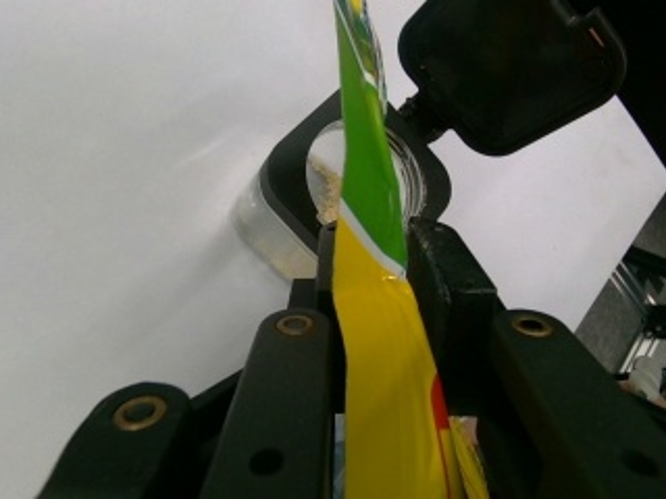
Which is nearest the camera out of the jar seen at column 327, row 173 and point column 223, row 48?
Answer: the jar seen at column 327, row 173
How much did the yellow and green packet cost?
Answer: The photo can't show what the packet cost.
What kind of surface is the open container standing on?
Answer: It is standing on a plain white surface.
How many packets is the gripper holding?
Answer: The gripper is holding one packet.
